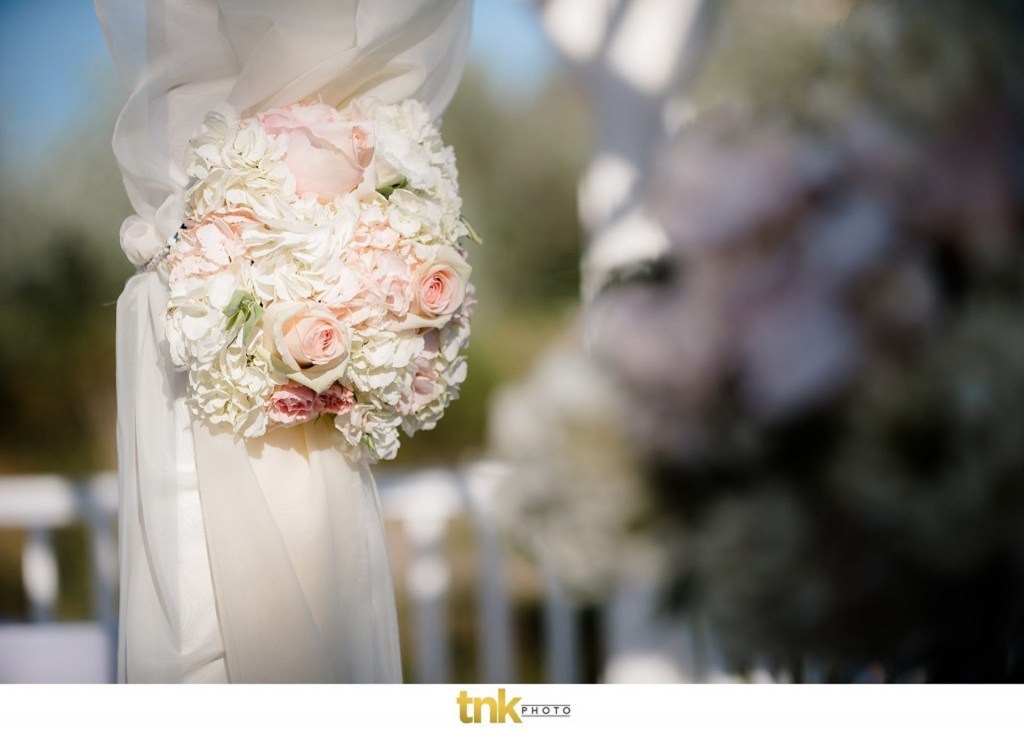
| the surface at column 909, row 373 vs the pink rose @ column 321, row 147 closest | surface at column 909, row 373 |
| the surface at column 733, row 375 vs the surface at column 438, row 288 closest | surface at column 733, row 375 |
| depth reading for the surface at column 1001, row 319 (inches) | 20.9 |
| true distance the surface at column 909, row 373 to the pink rose @ column 321, row 147 (inches) | 25.9 |
| the surface at column 733, row 375 distance from the surface at column 438, row 288 (inches) | 22.9 |
